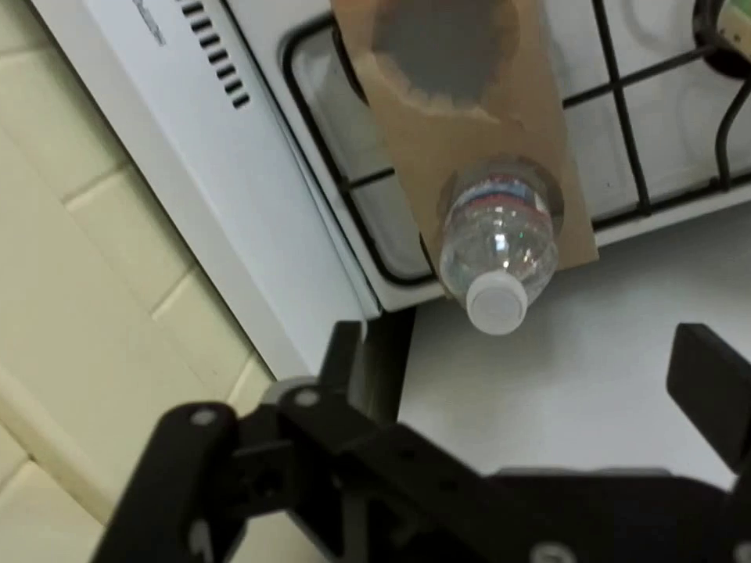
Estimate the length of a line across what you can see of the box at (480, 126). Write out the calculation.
Physical span ≈ 10.8 cm
Endpoints: (387, 148), (561, 109)
Span in the image = √((561 - 387)² + (148 - 109)²) = 178 px
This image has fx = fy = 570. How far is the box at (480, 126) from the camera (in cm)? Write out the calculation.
Distance = focal length × physical span / span in the image = 570 × 10.8 / 178 = 34.6 cm
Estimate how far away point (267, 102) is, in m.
0.446
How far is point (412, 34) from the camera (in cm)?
33.5
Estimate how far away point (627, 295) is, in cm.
50.0
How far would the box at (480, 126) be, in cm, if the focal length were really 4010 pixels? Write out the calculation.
Distance = focal length × physical span / span in the image = 4010 × 10.8 / 178 = 243.3 cm
